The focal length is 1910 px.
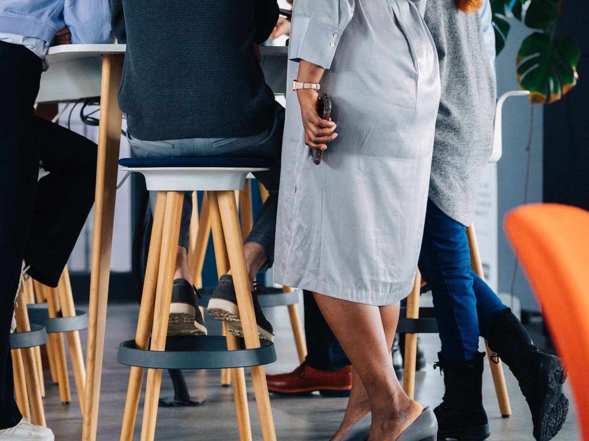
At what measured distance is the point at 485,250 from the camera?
888 cm

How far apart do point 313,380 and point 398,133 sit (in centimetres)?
213

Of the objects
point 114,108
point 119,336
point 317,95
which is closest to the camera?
point 317,95

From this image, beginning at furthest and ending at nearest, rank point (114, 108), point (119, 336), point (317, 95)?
point (119, 336)
point (114, 108)
point (317, 95)

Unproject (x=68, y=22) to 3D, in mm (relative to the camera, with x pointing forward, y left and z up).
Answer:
(4684, 557, 489)

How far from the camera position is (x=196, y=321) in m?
4.70

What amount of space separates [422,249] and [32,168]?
3.26 feet

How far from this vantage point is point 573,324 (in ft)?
6.81

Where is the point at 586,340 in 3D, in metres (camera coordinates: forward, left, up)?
(2.05, -0.31, -0.13)

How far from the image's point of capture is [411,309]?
16.9ft

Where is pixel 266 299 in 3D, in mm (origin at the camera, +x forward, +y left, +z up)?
(5615, 81, -232)

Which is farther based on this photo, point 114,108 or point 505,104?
point 505,104

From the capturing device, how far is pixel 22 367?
4984 millimetres

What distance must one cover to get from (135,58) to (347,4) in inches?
23.5

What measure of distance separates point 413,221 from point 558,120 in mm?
4025

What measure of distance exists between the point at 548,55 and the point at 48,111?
213 cm

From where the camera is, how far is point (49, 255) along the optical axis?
486 centimetres

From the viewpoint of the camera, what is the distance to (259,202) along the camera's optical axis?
39.3ft

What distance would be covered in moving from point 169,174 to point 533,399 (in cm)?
103

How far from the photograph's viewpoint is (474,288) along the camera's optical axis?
494 cm

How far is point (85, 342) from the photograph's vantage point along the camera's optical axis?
8.51 metres

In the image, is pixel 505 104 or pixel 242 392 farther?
pixel 505 104

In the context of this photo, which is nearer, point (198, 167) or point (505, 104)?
point (198, 167)
